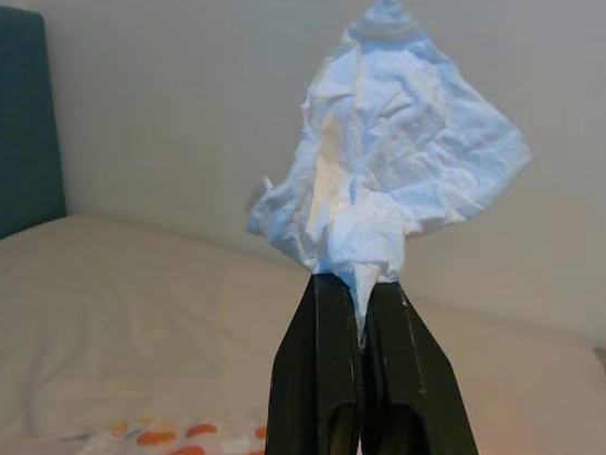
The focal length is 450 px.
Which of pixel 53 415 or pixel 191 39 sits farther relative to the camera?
pixel 191 39

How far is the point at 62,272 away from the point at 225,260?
31.2 cm

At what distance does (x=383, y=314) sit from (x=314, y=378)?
0.018 m

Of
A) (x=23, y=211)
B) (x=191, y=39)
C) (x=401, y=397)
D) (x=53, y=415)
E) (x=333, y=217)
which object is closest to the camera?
(x=401, y=397)

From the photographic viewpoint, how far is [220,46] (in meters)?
0.818

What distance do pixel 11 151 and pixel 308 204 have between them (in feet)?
3.237

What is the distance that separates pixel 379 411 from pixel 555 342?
916 millimetres

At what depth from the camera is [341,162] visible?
4.66 inches

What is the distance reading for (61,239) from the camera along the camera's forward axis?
3.105 feet

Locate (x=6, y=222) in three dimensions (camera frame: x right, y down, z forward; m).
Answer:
(-0.608, -0.011, 0.913)

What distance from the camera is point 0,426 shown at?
1.791 feet

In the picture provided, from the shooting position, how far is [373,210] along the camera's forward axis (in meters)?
0.109

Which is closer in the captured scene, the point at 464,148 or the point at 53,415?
the point at 464,148

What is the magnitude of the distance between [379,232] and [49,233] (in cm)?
102.3

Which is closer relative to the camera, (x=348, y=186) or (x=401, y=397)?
(x=401, y=397)

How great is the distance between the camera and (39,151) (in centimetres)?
94.9

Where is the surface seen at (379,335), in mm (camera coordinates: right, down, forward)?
(13, 18, 76)

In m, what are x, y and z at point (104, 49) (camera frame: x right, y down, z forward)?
(-0.398, -0.358, 0.881)

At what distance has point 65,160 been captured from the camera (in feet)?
3.321

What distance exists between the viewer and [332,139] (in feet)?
0.397

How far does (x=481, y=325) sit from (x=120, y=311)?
2.172 ft

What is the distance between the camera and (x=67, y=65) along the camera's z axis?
3.006 ft

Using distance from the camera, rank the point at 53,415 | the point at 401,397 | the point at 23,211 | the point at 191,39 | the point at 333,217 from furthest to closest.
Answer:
the point at 23,211
the point at 191,39
the point at 53,415
the point at 333,217
the point at 401,397
